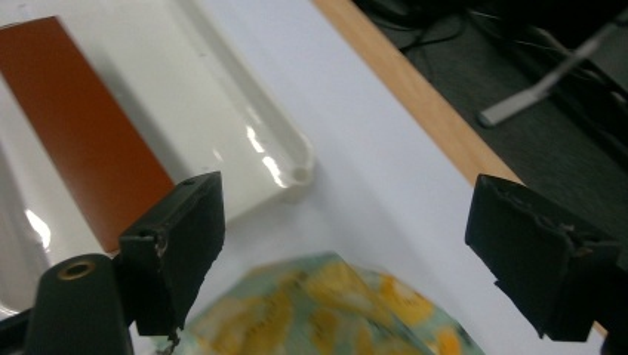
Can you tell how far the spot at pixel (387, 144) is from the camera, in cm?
around 31.8 centimeters

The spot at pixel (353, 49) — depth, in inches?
around 15.4 inches

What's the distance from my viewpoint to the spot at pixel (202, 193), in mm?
around 73 millimeters

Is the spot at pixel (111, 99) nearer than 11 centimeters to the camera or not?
no

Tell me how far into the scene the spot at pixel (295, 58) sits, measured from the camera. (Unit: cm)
around 34.4 centimeters

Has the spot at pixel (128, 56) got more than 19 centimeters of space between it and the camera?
yes

